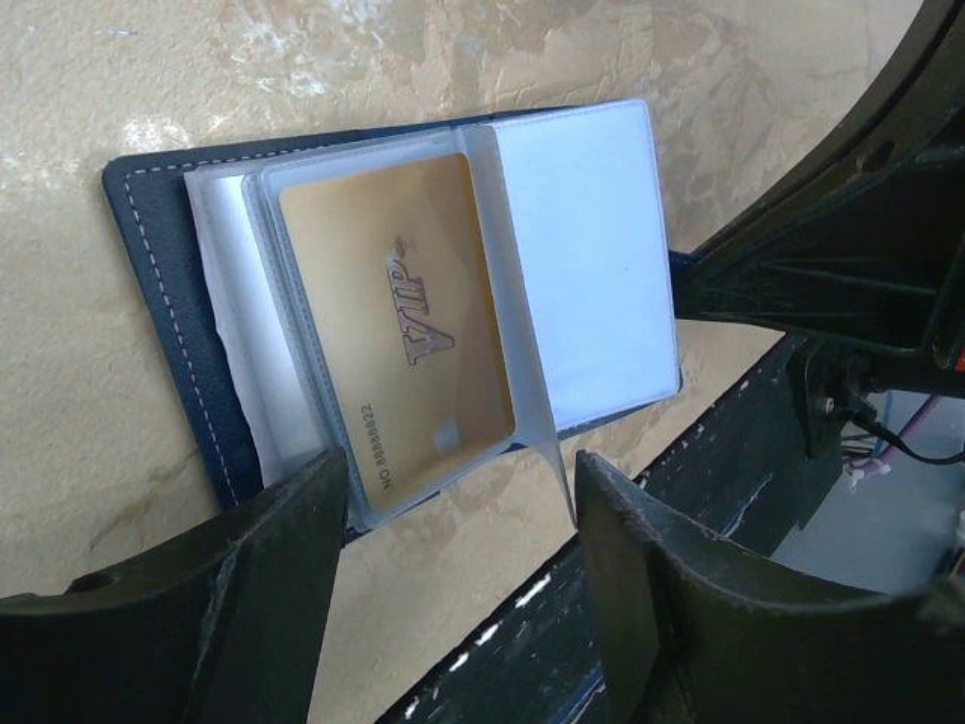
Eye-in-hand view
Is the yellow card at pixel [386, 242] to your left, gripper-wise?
yes
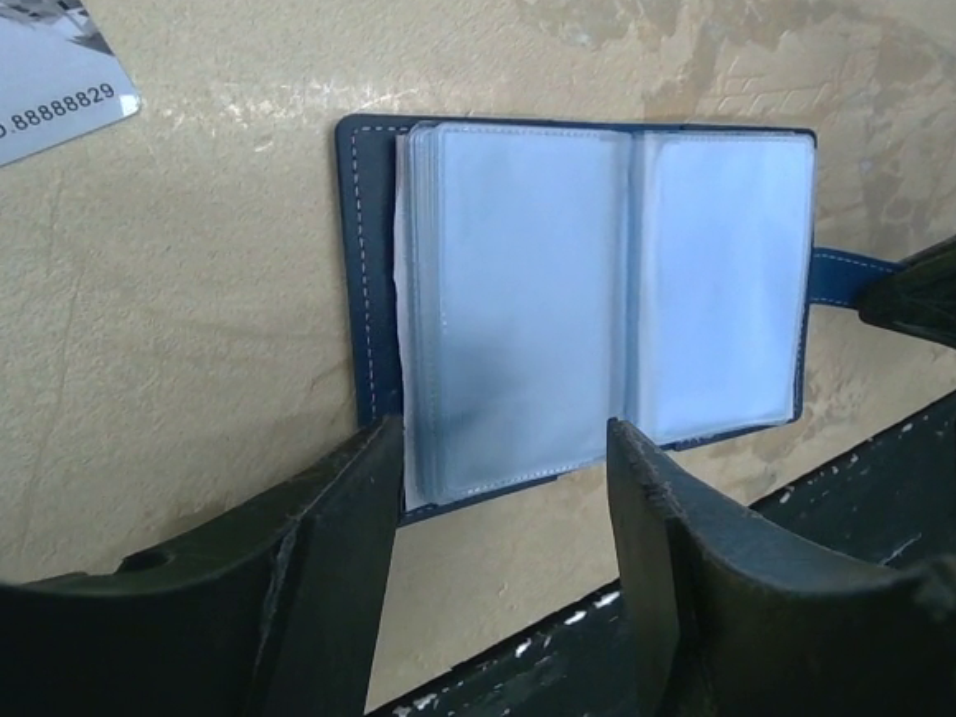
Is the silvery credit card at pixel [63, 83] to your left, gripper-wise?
yes
